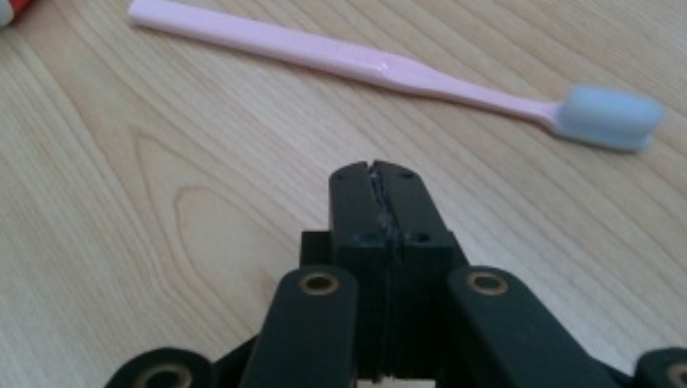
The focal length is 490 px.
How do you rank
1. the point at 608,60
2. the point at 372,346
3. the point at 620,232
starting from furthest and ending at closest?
the point at 608,60, the point at 620,232, the point at 372,346

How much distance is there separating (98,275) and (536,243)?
13.2 cm

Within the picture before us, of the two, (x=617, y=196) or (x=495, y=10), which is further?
(x=495, y=10)

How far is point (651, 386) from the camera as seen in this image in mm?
57

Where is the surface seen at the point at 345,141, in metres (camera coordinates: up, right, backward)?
(0.017, 0.001, -0.164)

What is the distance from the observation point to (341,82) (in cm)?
17.4

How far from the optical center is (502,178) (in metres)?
0.16

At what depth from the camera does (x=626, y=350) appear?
5.31 inches

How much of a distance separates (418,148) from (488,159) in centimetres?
2.3

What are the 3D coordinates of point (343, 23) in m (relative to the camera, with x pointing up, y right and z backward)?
(0.065, 0.000, -0.185)

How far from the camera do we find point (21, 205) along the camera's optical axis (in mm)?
159

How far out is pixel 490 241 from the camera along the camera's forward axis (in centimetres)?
14.8

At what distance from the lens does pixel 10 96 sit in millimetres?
178

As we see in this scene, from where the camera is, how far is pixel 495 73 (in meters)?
0.17

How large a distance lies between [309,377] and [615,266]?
0.399 feet

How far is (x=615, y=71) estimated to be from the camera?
0.17m

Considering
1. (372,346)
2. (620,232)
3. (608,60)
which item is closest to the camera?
(372,346)

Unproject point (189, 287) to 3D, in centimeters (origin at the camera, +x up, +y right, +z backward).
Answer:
(-2.7, -4.6, -14.6)

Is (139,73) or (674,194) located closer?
(674,194)

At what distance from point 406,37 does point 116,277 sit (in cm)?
12.8

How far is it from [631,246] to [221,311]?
12.1cm

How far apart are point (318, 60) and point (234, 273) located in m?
0.08

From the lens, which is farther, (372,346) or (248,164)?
(248,164)
